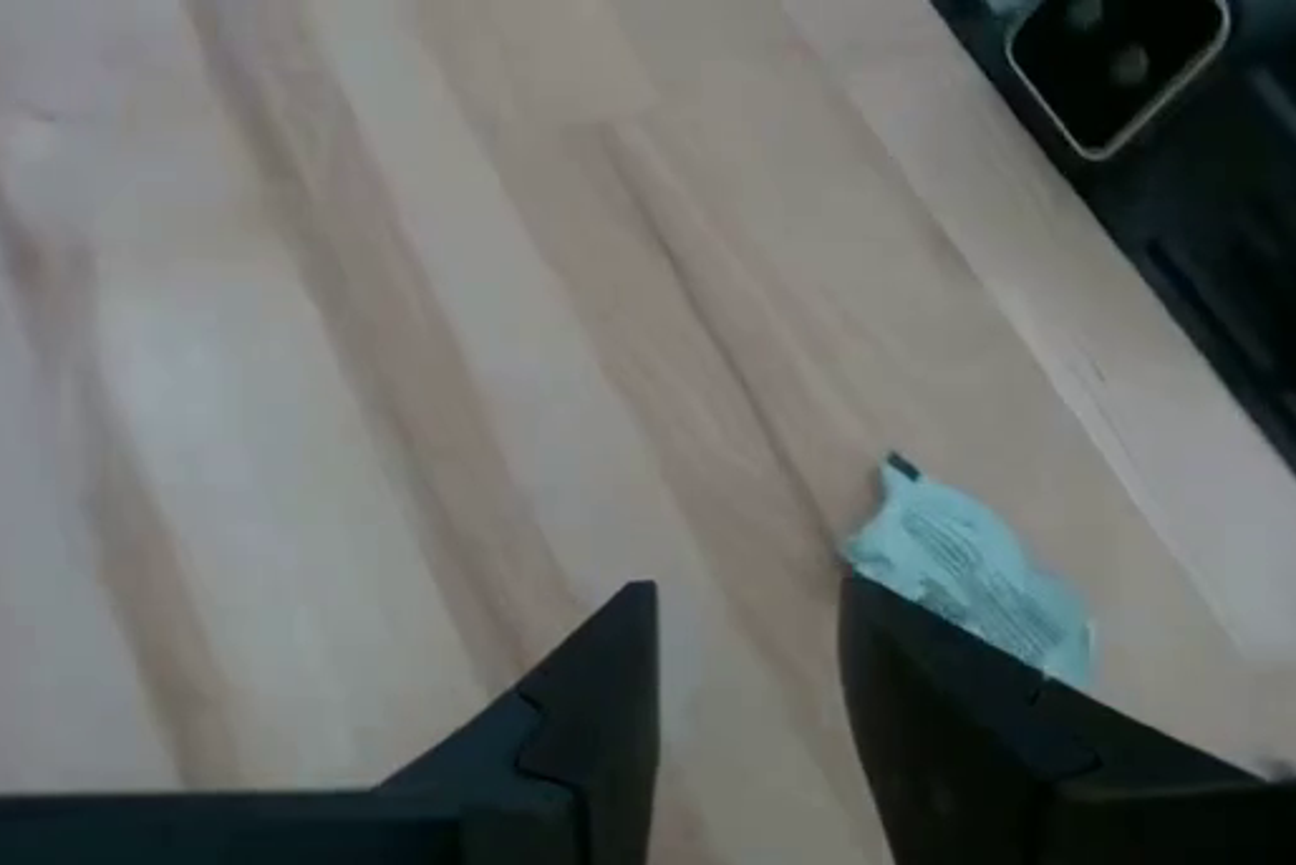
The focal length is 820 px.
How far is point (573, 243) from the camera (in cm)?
18.3
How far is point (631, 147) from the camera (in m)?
0.196
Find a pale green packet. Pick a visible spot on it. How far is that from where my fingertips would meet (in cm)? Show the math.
Where the fingertips would meet: pixel (743, 606), depth ≈ 11.0 cm
Pale green packet: pixel (939, 551), depth ≈ 17.0 cm
Ahead = object depth - fingertip depth = 17.0 - 11.0 = 6.0 cm
Right of the fingertips ≈ 4.6 cm
Down from the fingertips ≈ -0.1 cm
Straight-line distance = √(ahead² + right² + down²) = √(6.0² + 4.6² + (-0.1)²) = 7.6 cm
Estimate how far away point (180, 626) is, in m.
0.137
